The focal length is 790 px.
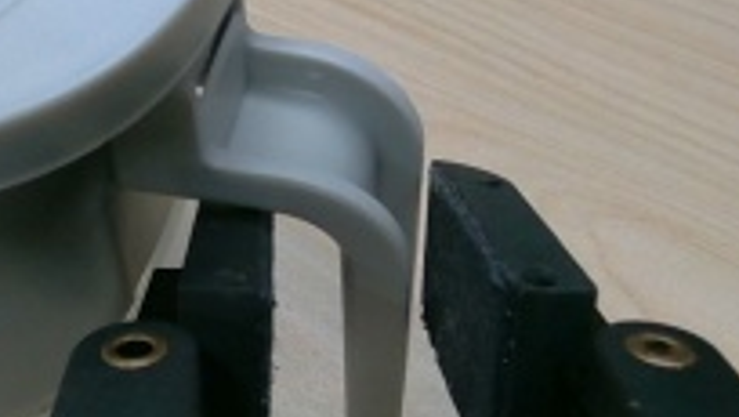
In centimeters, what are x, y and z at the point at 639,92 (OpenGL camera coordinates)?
(7.7, 3.4, -23.4)

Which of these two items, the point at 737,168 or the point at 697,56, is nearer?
the point at 737,168

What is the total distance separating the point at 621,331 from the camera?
7.5cm

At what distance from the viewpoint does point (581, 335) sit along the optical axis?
0.077 metres

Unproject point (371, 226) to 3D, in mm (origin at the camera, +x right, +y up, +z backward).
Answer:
(0, -2, -89)

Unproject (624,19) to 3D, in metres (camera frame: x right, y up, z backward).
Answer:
(0.080, 0.060, -0.256)

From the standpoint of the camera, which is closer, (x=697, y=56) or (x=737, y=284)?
(x=737, y=284)

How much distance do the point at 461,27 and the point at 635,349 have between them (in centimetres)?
18.7

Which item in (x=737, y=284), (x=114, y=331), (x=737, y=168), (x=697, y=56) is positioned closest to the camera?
(x=114, y=331)

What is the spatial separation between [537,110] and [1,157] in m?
0.184

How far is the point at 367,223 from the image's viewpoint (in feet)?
0.289

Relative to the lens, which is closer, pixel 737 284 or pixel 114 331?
pixel 114 331

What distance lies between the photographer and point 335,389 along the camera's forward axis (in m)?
0.166

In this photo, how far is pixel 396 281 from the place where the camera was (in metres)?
0.094

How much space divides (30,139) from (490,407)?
0.166ft

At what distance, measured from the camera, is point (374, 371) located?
0.352 ft

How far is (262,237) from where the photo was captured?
8.2cm

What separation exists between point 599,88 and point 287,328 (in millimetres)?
119

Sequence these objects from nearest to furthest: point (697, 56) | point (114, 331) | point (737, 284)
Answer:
1. point (114, 331)
2. point (737, 284)
3. point (697, 56)

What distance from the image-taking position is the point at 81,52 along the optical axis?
6.3cm

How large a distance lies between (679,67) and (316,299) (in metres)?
0.136

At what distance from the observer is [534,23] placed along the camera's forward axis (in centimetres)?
25.1
